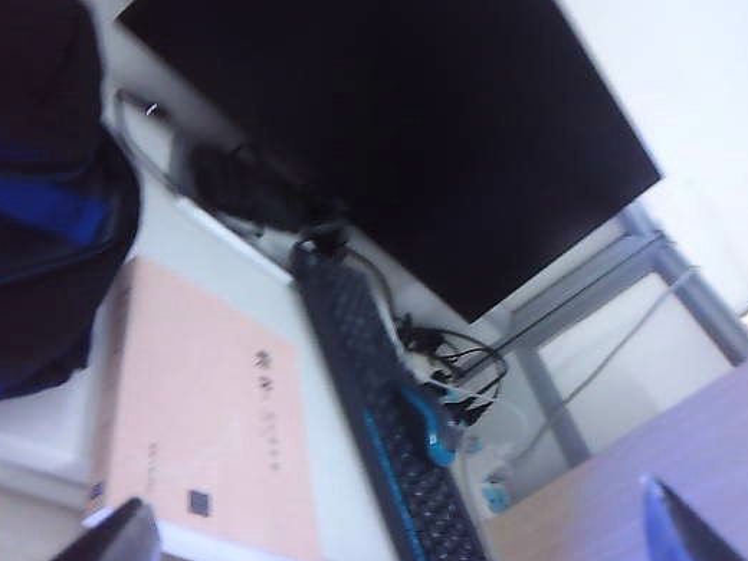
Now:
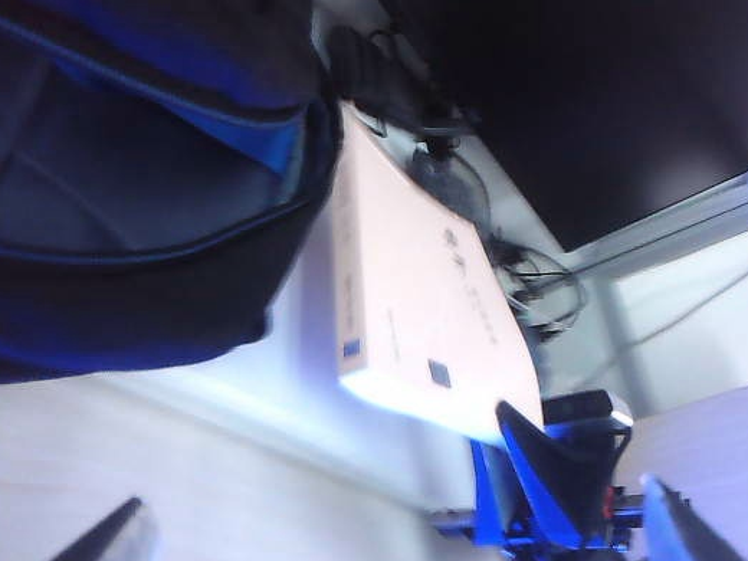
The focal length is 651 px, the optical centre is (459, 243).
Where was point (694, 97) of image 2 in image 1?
[535, 155]
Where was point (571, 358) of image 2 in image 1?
[501, 428]
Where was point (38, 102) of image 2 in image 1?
out of view
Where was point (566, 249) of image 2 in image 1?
[470, 324]
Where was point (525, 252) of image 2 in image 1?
[441, 334]
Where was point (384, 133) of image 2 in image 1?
[262, 233]
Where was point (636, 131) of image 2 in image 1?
[495, 194]
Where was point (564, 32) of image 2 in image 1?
[401, 116]
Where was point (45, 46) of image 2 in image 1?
out of view
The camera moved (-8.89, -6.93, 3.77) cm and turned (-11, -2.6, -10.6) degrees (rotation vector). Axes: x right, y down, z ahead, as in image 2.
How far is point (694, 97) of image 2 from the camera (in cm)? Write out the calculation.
In image 1: (535, 155)
Lens distortion: small
With the camera's turn undone = (535, 155) rotated by (11, 2.6, 10.6) degrees = (597, 42)
Shift in x = 597 - 694 = -97 px
Pixels from centre = 597 - 459 = 138 px
Depth = (focal length * move right - pixels from centre * move ahead) / shift = (651 * (-8.89) - 138 * 3.77) / (-97) = (-5787.39 - 520.26) / (-97) = -6307.65 / (-97) = 65.0 cm
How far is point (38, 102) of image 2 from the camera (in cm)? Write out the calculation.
In image 1: out of view, so can't triangulate
Estimated depth: about 24.4 cm
